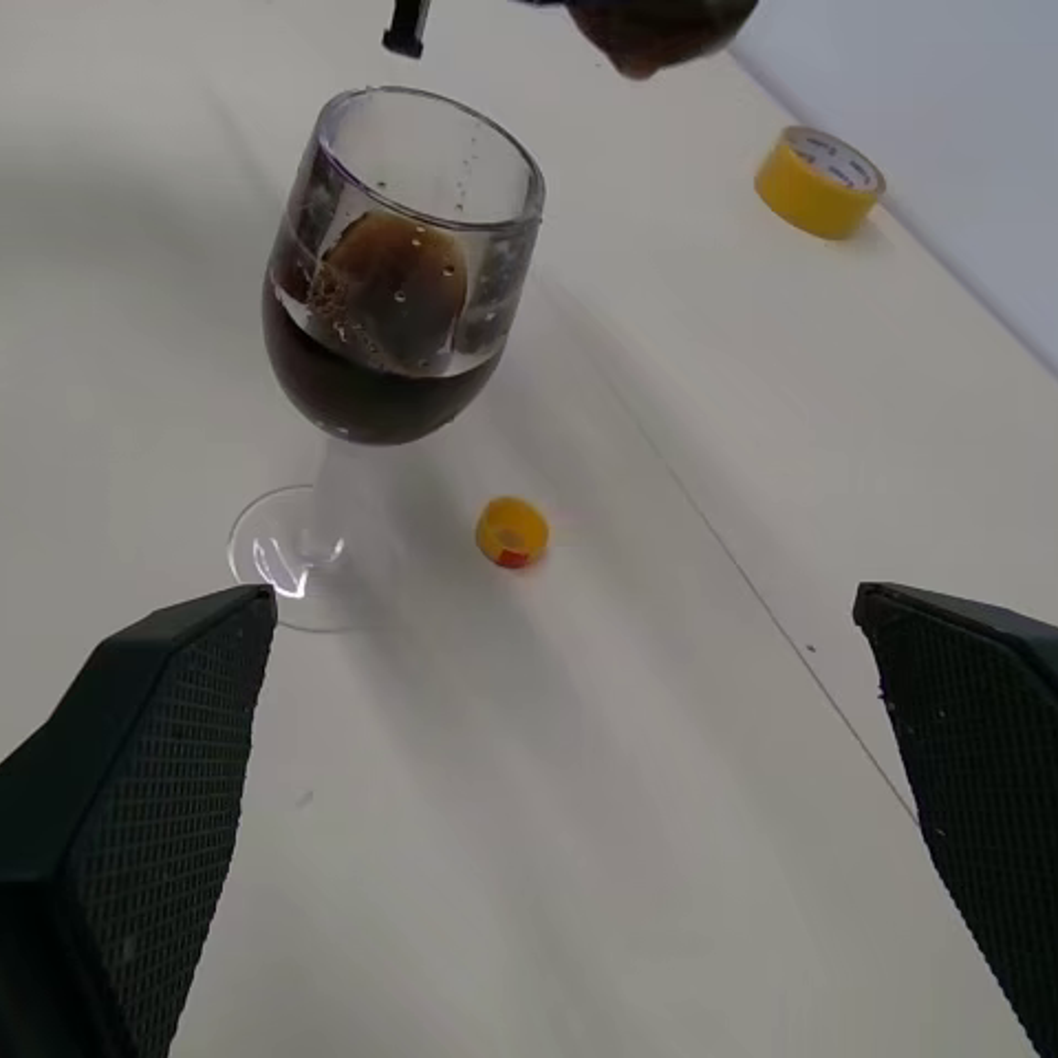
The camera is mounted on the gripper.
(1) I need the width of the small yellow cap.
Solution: 3.1 cm
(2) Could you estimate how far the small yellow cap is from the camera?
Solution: 36.5 cm
